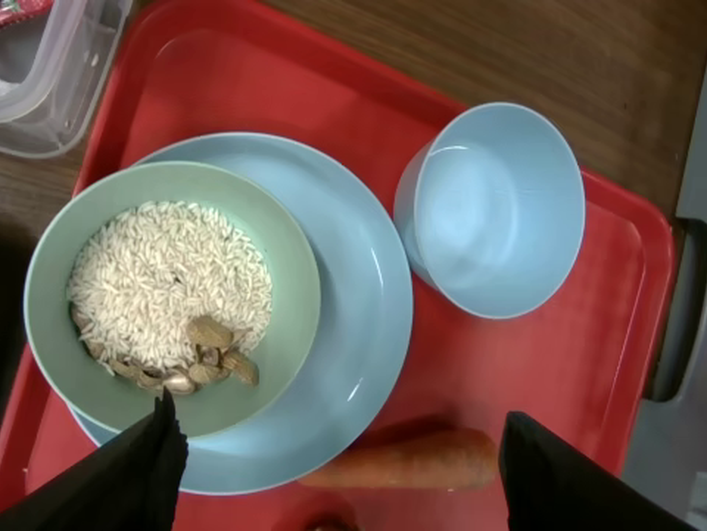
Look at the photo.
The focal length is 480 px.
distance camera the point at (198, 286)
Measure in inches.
9
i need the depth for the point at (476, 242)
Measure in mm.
315
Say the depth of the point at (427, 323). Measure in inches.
12
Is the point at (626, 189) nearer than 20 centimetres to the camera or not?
no
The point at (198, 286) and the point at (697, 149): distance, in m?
0.40
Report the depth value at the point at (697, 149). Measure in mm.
389
